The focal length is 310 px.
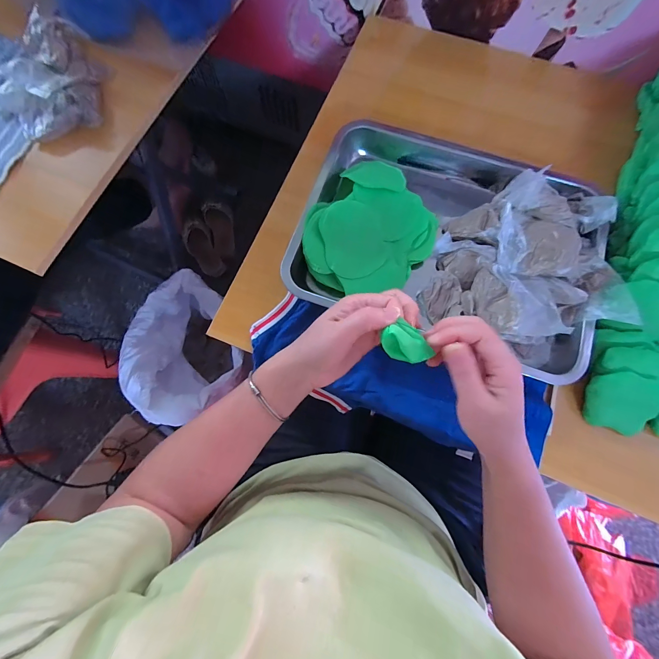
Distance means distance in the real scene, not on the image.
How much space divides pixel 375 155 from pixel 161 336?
541mm

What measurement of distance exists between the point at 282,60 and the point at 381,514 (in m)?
0.897

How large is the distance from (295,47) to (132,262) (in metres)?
0.731

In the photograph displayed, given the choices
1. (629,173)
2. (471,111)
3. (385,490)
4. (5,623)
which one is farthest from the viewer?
(471,111)

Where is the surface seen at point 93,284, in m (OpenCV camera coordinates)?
(-0.711, -0.136, 0.929)

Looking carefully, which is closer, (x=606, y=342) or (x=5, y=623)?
(x=5, y=623)

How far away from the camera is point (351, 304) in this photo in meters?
0.263

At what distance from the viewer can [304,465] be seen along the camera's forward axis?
1.200 feet

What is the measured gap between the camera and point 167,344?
2.154 feet

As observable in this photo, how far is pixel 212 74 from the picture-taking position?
96.0cm

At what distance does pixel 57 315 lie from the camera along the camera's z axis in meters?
0.890

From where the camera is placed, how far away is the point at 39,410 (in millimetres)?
847

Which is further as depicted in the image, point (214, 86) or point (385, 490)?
point (214, 86)

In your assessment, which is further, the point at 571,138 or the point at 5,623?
the point at 571,138

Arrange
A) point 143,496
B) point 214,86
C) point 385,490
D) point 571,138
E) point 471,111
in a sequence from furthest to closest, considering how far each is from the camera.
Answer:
point 214,86, point 471,111, point 571,138, point 385,490, point 143,496

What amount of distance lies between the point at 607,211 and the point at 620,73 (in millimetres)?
355

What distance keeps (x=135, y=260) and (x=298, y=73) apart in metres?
0.692

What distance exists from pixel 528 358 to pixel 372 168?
31.6 cm

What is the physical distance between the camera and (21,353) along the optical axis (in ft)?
1.862

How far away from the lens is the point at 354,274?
37.4cm

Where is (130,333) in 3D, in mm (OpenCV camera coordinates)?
(-390, 7, 603)

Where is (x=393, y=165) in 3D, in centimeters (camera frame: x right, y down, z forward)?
(9.2, -23.5, 44.3)

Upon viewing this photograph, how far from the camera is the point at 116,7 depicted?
0.458 meters
